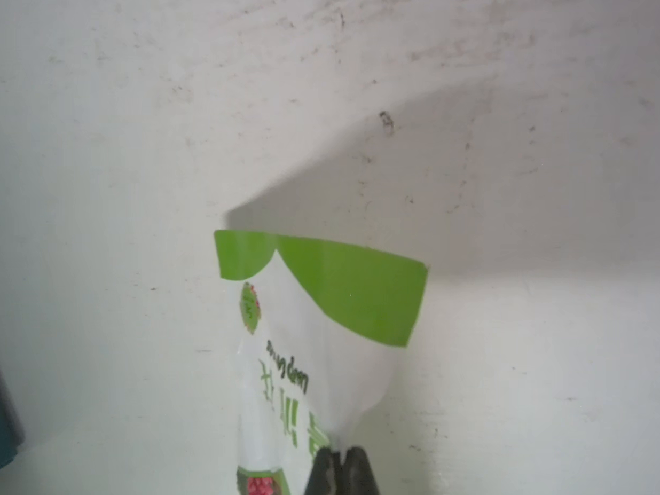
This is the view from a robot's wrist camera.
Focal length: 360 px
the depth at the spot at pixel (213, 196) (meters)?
0.157 meters
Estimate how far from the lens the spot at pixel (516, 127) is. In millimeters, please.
127 millimeters
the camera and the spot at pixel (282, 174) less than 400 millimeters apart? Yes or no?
yes
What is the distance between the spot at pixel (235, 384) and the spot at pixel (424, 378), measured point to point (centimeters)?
8.4 centimeters
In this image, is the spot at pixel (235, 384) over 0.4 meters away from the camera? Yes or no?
no
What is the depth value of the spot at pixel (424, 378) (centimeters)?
13.9 centimeters
